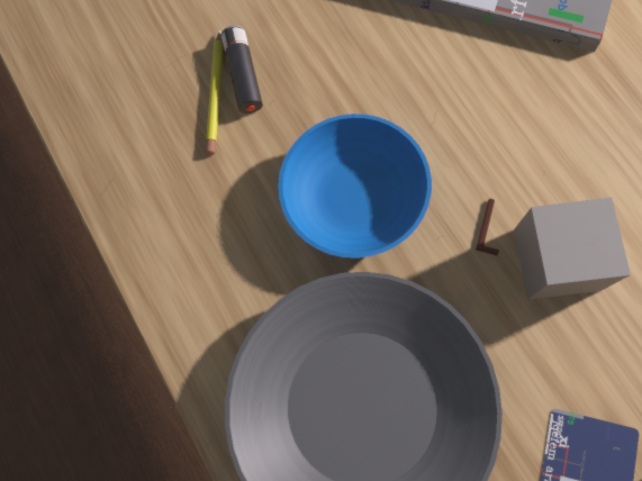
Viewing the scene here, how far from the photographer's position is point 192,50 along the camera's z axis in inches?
19.45

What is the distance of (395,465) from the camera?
400 millimetres

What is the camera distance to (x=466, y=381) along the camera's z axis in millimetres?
400

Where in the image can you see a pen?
[214,96]

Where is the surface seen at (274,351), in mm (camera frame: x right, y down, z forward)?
(-30, 72, 415)

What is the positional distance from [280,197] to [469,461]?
20.4 cm

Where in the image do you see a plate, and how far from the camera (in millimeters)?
[363, 399], 412 millimeters

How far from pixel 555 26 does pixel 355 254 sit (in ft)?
0.742

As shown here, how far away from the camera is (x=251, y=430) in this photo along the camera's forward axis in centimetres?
39.9

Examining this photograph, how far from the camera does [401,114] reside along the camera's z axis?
46.8 centimetres

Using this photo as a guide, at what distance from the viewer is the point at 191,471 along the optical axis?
1180 millimetres

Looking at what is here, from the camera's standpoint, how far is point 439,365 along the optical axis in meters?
0.410

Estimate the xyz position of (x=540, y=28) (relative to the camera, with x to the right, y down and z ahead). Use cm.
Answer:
(16.0, -15.5, 46.6)

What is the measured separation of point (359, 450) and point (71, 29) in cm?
38.6

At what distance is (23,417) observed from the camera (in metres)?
1.228

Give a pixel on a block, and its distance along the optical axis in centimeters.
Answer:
(570, 248), 38.3 centimeters

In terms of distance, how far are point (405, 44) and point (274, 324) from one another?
0.233 m

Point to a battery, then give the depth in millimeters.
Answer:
(242, 70), 466 millimeters
